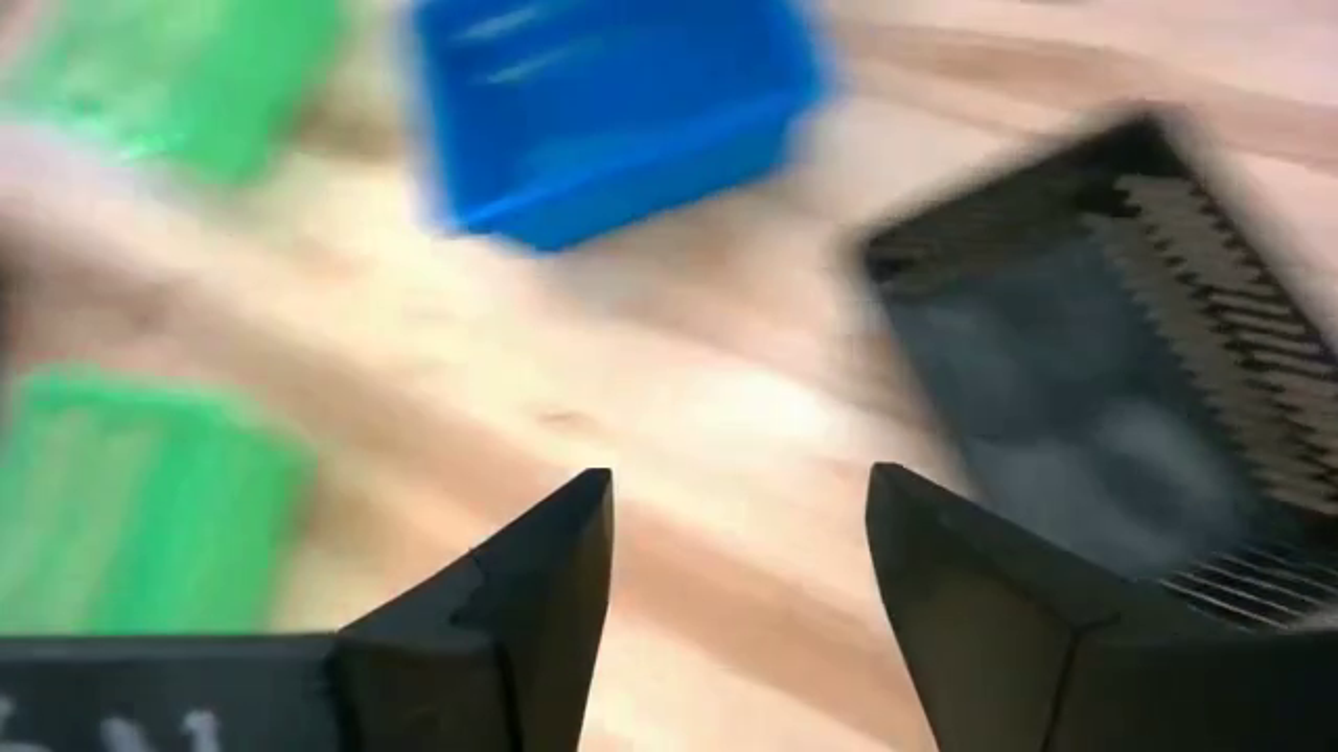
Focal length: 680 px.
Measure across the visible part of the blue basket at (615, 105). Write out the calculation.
Actual size ≈ 14.7 cm
Edges: (427, 125), (789, 125)
Apparent size = 789 - 427 = 362 px
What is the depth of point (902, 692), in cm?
24.7
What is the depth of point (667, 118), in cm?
33.7
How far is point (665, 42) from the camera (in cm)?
33.7
